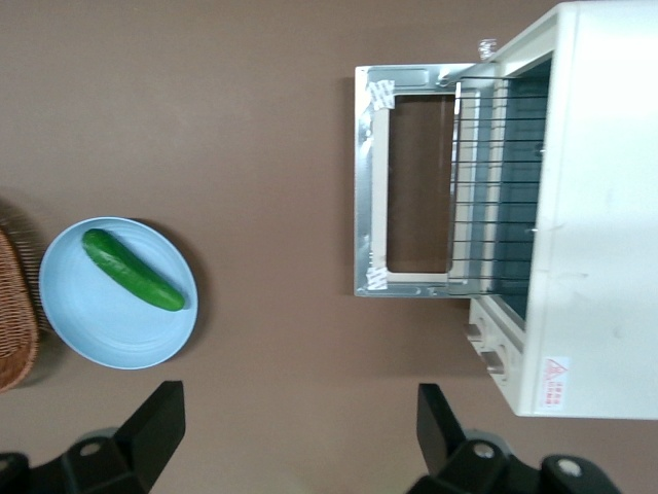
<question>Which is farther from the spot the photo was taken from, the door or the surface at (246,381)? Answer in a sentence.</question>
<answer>Of the door and the surface at (246,381), the one with the larger depth is the surface at (246,381).</answer>
